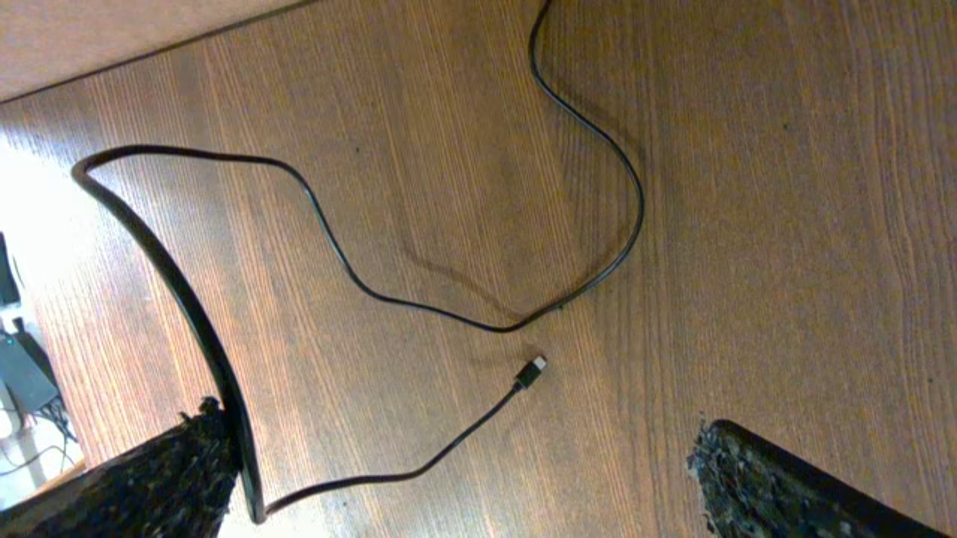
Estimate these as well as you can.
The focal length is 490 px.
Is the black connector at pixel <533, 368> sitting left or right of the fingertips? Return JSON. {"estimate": "right"}
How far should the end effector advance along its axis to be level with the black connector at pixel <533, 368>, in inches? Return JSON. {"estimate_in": 7.1}
